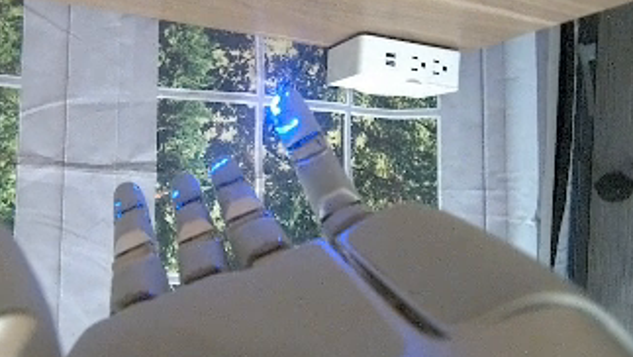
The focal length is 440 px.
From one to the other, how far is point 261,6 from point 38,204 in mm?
306

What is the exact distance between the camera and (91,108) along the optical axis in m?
0.438

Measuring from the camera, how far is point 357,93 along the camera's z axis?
0.609 metres

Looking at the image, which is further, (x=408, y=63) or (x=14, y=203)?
(x=408, y=63)

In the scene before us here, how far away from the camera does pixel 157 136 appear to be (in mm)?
475

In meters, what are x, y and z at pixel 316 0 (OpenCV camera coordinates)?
(-0.003, -0.161, 0.446)

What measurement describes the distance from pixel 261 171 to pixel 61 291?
0.861 ft

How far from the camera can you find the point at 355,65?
0.548 m

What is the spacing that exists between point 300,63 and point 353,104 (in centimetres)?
8.9

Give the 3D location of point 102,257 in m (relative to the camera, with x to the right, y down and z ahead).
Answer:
(-0.232, 0.082, 0.442)

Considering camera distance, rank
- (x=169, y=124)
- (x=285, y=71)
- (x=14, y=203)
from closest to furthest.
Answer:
(x=14, y=203)
(x=169, y=124)
(x=285, y=71)

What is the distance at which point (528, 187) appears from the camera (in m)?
0.653

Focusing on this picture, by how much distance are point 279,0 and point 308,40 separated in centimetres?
11.5

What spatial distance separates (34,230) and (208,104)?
0.773 ft

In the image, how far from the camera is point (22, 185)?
40.2 cm

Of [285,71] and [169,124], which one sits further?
[285,71]

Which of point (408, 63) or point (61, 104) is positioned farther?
point (408, 63)

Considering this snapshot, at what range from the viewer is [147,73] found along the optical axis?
1.539 ft

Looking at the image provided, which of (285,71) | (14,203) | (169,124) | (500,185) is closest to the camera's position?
(14,203)

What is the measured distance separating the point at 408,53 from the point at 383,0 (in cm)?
12.5

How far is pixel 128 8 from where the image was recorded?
1.456 ft

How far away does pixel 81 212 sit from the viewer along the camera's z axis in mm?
431

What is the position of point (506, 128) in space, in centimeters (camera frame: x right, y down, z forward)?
(22.9, -6.0, 65.4)
